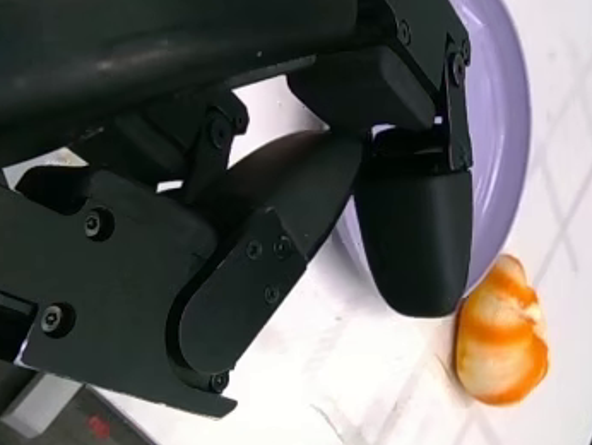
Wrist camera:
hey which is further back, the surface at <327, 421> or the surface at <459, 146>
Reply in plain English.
The surface at <327, 421> is further.
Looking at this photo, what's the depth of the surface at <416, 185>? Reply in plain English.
The depth is 14.4 cm.
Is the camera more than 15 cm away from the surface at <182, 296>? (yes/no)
no
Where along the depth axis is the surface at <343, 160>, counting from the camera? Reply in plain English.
Approximately 13.3 cm.
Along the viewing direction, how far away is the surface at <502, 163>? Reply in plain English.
Estimated at 46.9 cm.
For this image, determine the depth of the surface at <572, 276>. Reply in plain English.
62.0 cm, roughly.
